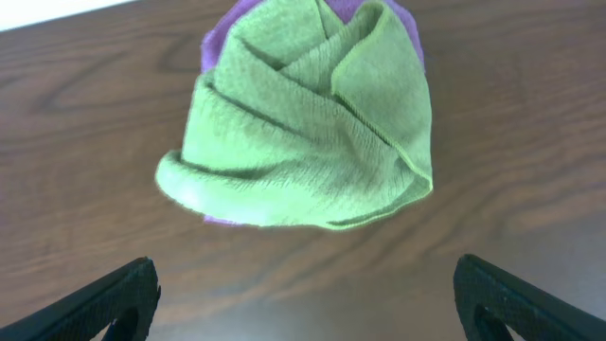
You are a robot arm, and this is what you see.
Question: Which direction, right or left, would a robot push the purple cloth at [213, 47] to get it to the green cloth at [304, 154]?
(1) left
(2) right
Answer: 2

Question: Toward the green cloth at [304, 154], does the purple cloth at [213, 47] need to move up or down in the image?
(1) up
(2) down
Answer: 2

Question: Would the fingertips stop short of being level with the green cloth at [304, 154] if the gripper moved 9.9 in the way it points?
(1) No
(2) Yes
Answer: 1

